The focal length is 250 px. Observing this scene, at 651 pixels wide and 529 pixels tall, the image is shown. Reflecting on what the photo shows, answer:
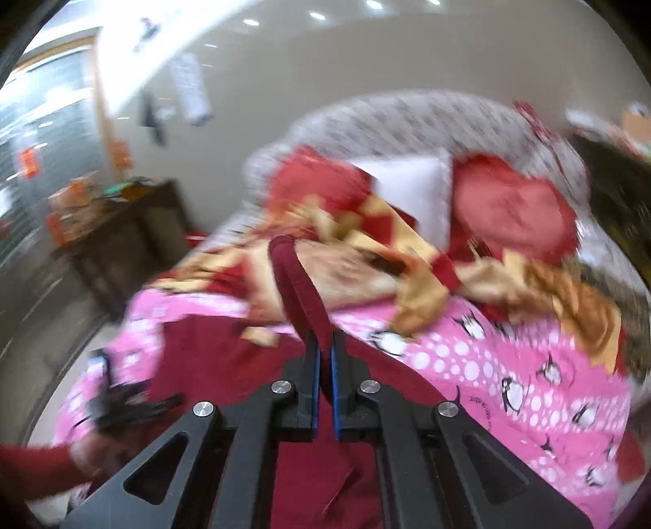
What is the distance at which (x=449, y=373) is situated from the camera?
0.760ft

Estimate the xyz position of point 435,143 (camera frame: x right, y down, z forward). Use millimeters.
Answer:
(334, -399, 641)

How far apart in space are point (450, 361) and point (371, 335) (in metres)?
0.103

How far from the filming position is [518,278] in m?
0.288

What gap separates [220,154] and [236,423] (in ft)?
5.203

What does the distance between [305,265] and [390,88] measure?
3.081 feet

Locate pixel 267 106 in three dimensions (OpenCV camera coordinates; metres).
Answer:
(-0.298, -0.847, 1.042)

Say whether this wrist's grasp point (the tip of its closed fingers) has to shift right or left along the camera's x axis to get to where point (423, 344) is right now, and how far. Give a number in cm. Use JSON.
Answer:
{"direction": "right", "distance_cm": 11.3}

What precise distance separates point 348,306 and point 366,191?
38.2 centimetres

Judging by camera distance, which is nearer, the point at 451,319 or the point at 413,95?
the point at 451,319

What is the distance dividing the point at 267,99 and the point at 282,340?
1217 millimetres

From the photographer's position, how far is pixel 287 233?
0.519 metres

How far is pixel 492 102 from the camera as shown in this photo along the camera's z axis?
0.548m

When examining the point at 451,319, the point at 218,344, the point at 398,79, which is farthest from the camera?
the point at 398,79

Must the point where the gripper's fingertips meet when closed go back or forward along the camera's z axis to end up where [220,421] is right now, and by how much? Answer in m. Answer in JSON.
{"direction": "back", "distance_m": 0.067}

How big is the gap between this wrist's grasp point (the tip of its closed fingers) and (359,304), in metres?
0.220

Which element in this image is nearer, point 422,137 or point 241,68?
point 422,137

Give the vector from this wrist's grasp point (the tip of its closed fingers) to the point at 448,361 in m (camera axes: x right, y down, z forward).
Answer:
(0.134, 0.061, 0.113)

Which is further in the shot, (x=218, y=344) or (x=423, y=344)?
(x=218, y=344)

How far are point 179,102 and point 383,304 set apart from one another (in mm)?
1756

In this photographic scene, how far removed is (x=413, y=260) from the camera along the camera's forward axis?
31.8cm

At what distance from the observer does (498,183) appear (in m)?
0.559

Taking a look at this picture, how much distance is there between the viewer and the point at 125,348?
40.8 centimetres

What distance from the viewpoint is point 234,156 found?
50.57 inches

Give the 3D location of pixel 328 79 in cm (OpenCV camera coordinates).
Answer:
(0.9, -86.6, 87.2)

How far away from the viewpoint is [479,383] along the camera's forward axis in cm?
21.4

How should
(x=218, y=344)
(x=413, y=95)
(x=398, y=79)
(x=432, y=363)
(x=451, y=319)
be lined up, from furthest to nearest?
(x=398, y=79) > (x=413, y=95) > (x=218, y=344) > (x=451, y=319) > (x=432, y=363)
